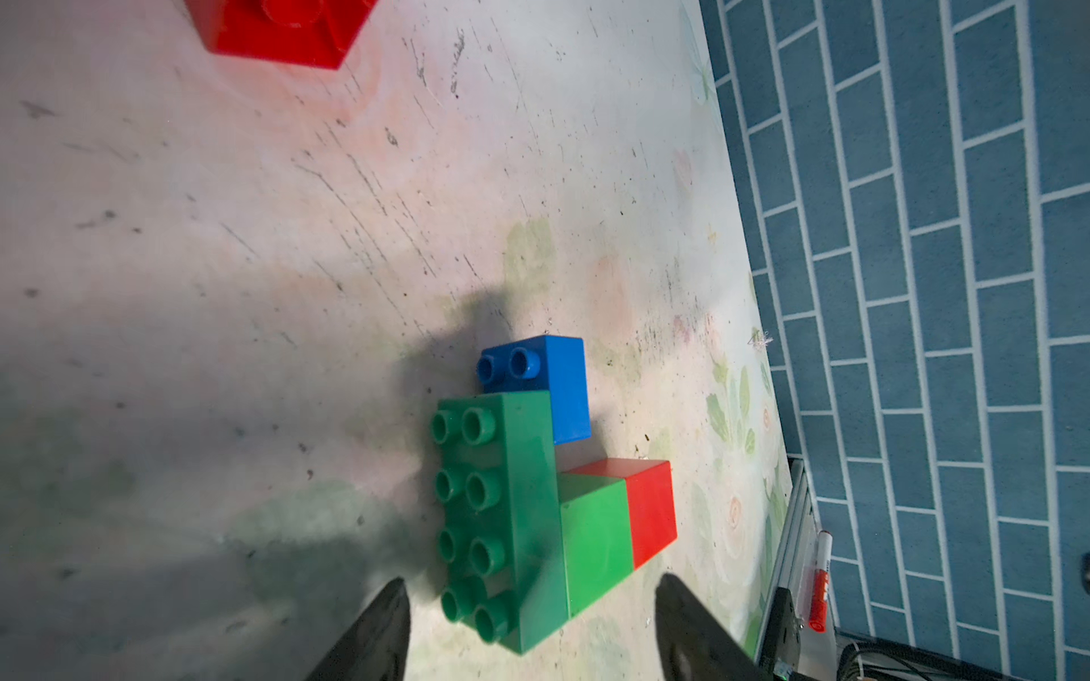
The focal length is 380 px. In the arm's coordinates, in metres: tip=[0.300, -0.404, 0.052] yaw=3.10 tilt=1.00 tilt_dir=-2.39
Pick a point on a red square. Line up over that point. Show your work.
Red square: pixel (652, 507)
Spot straight below the gripper: (527, 579)
Offset right in the image ≈ 0.067 m
Offset up in the image ≈ 0.009 m
Image right, in the arm's axes = (cos(yaw), sin(yaw)) = (cos(3.10), sin(3.10)) = (-0.999, 0.042)
Image up, in the arm's axes = (-sin(yaw), cos(yaw)) = (-0.042, -0.999)
Move = offset right · image right + offset up · image up = 0.067 · (-0.999, 0.042) + 0.009 · (-0.042, -0.999) = (-0.067, -0.006) m
Goal = tip + move = (0.300, -0.404) + (-0.067, -0.006) = (0.233, -0.410) m
Distance to move = √((-0.067)² + (-0.006)²) = 0.067 m
Lined up before moving (within 0.02 m)? 0.067 ≥ 0.02, so no
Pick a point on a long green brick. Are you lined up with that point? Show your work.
Long green brick: pixel (501, 501)
Spot straight below the gripper: (527, 579)
Offset right in the image ≈ -0.007 m
Offset up in the image ≈ 0.019 m
Image right, in the arm's axes = (cos(yaw), sin(yaw)) = (cos(3.10), sin(3.10)) = (-0.999, 0.042)
Image up, in the arm's axes = (-sin(yaw), cos(yaw)) = (-0.042, -0.999)
Move = offset right · image right + offset up · image up = -0.007 · (-0.999, 0.042) + 0.019 · (-0.042, -0.999) = (0.006, -0.019) m
Goal = tip + move = (0.300, -0.404) + (0.006, -0.019) = (0.306, -0.423) m
Distance to move = √(0.006² + (-0.019)²) = 0.01992 m
Lined up (within 0.02 m)? 0.01992 < 0.02, so yes
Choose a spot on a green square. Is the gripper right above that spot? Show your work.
Green square: pixel (592, 531)
Spot straight below the gripper: (527, 579)
Offset right in the image ≈ 0.027 m
Offset up in the image ≈ 0.007 m
Image right, in the arm's axes = (cos(yaw), sin(yaw)) = (cos(3.10), sin(3.10)) = (-0.999, 0.042)
Image up, in the arm's axes = (-sin(yaw), cos(yaw)) = (-0.042, -0.999)
Move = offset right · image right + offset up · image up = 0.027 · (-0.999, 0.042) + 0.007 · (-0.042, -0.999) = (-0.027, -0.006) m
Goal = tip + move = (0.300, -0.404) + (-0.027, -0.006) = (0.273, -0.410) m
Distance to move = √((-0.027)² + (-0.006)²) = 0.028 m
Lined up (within 0.02 m)? 0.028 ≥ 0.02, so no
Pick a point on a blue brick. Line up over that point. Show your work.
Blue brick: pixel (561, 383)
Spot straight below the gripper: (527, 579)
Offset right in the image ≈ 0.015 m
Offset up in the image ≈ 0.048 m
Image right, in the arm's axes = (cos(yaw), sin(yaw)) = (cos(3.10), sin(3.10)) = (-0.999, 0.042)
Image up, in the arm's axes = (-sin(yaw), cos(yaw)) = (-0.042, -0.999)
Move = offset right · image right + offset up · image up = 0.015 · (-0.999, 0.042) + 0.048 · (-0.042, -0.999) = (-0.017, -0.047) m
Goal = tip + move = (0.300, -0.404) + (-0.017, -0.047) = (0.283, -0.451) m
Distance to move = √((-0.017)² + (-0.047)²) = 0.050 m
Lined up before moving (within 0.02 m)? 0.050 ≥ 0.02, so no
